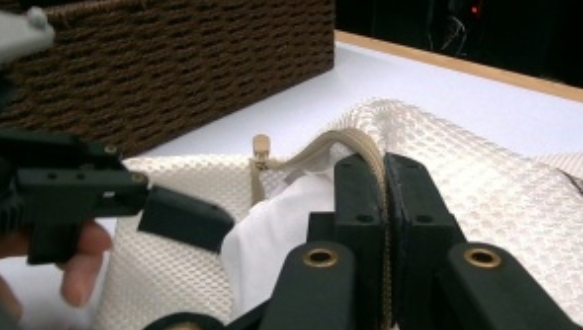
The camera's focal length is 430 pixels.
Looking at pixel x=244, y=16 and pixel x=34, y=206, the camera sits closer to pixel x=34, y=206.
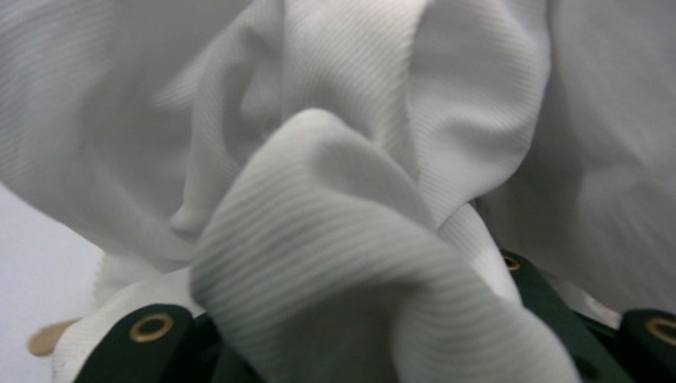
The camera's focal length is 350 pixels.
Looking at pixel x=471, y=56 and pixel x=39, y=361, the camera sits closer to pixel x=471, y=56.
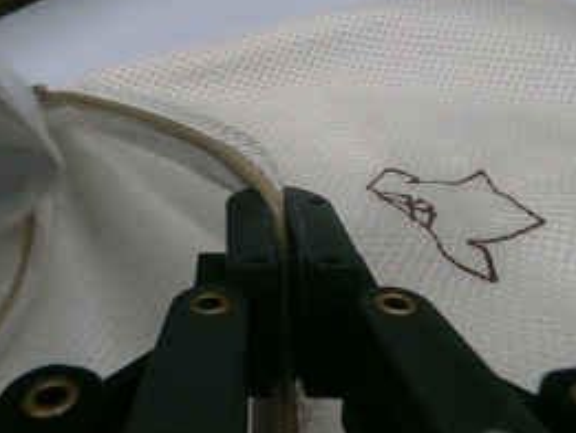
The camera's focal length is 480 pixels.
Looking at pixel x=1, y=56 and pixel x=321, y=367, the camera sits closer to pixel x=321, y=367.
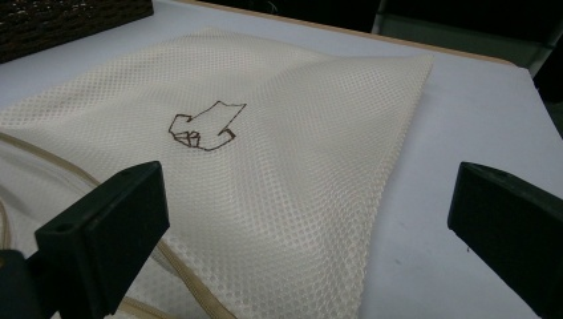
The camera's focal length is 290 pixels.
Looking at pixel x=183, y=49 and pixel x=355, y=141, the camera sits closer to pixel x=355, y=141.
